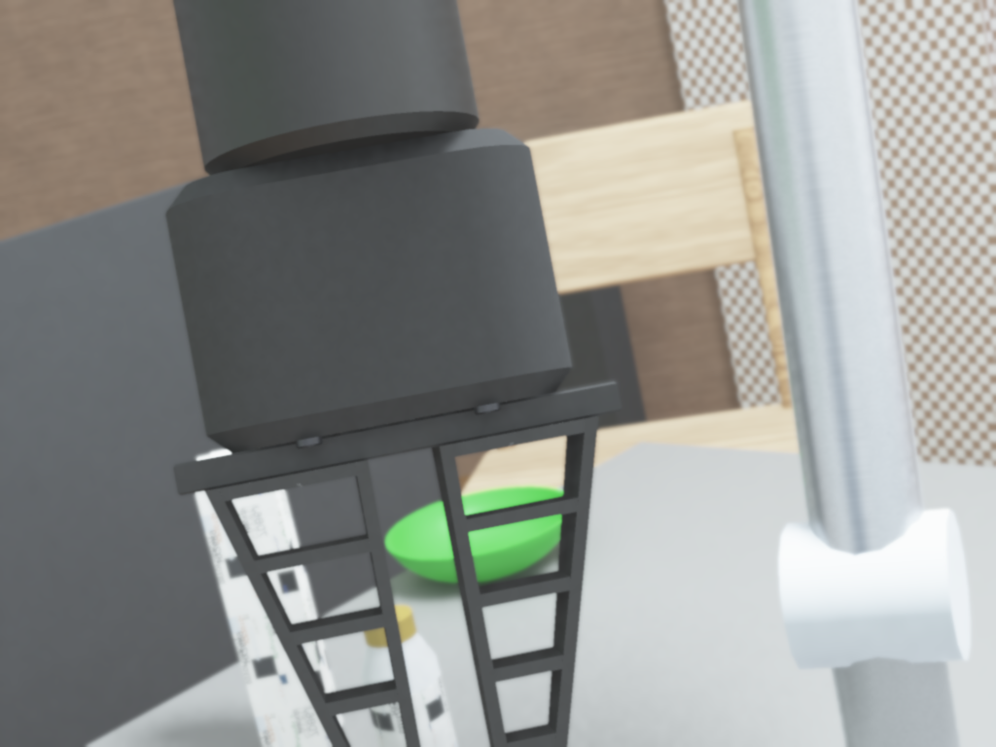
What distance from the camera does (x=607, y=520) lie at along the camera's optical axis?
141.1 cm

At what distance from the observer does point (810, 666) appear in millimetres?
800

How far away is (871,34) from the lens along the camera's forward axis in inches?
121.97

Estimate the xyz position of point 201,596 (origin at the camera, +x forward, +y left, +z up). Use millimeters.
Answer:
(1599, 263, -198)

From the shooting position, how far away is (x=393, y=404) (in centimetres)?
33.6

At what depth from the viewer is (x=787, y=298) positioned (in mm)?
785

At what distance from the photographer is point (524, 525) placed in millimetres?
1407

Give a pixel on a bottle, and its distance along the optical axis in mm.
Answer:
(420,683), 1020 mm

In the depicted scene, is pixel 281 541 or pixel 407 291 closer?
pixel 407 291

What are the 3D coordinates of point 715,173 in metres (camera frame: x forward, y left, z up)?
(2.228, -0.269, 0.247)

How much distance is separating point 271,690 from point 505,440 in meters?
0.800

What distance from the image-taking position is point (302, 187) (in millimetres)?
335

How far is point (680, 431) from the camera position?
228.9 centimetres

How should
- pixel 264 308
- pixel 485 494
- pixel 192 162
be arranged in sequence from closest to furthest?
pixel 264 308 → pixel 485 494 → pixel 192 162

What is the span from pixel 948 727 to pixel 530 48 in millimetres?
2900

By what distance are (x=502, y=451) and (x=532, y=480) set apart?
155mm

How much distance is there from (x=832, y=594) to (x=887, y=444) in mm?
69

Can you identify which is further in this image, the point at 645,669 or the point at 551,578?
the point at 645,669
